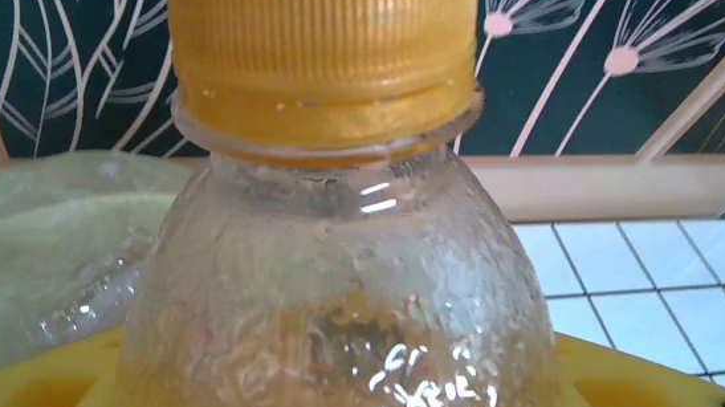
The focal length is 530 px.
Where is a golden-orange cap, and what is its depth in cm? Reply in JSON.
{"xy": [322, 24], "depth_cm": 6.4}
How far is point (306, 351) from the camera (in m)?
0.064
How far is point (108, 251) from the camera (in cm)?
22.1
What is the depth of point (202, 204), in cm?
7.9
